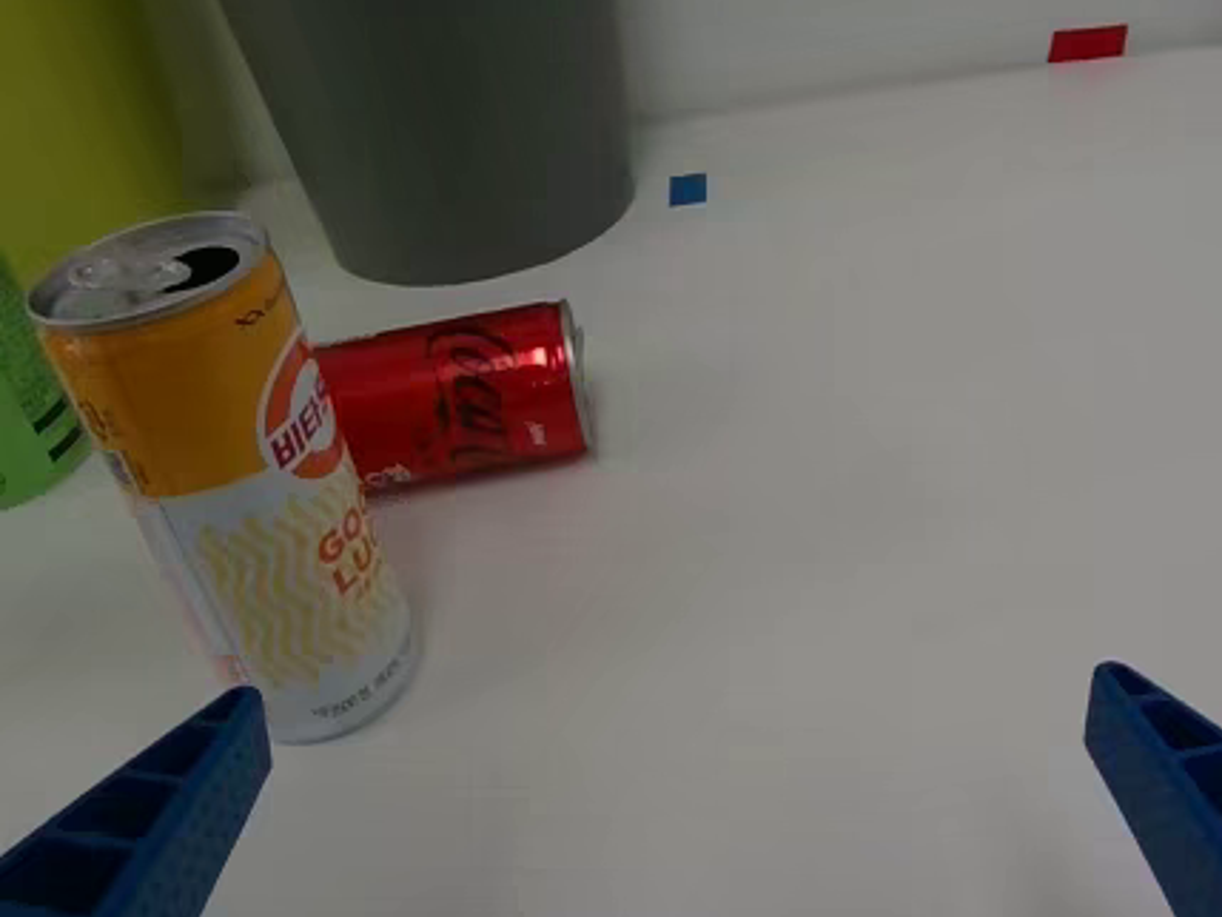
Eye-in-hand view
Input: Planning a pinch grasp: is the upright orange can at 243,468 narrower than the 89 mm finger gap?
Options: Yes | No
Output: Yes
Input: please estimate depth for the upright orange can at 243,468
Options: 55 mm | 249 mm | 531 mm | 117 mm
Output: 249 mm
Input: Check the length of the upright orange can at 243,468.
Options: 139 mm | 79 mm
Output: 139 mm
